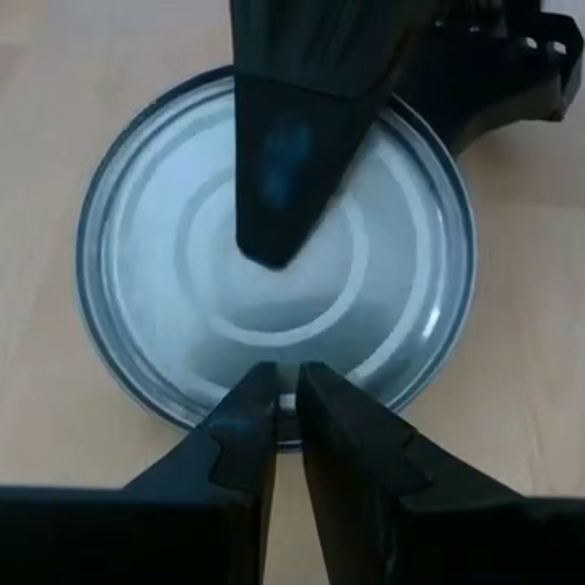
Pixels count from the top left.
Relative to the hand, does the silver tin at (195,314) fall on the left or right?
left
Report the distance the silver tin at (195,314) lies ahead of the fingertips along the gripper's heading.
1.1 centimeters more.
